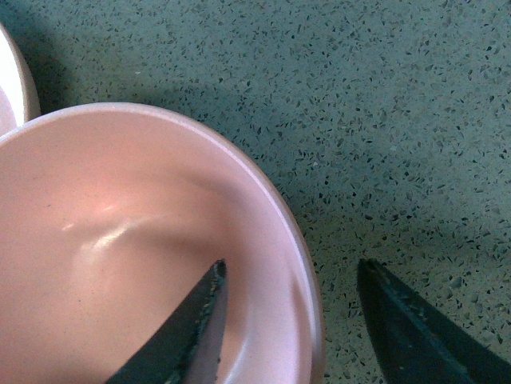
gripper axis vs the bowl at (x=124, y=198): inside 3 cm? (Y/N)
N

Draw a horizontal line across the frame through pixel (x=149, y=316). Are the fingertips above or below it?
above

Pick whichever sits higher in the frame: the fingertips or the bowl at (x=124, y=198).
the bowl at (x=124, y=198)

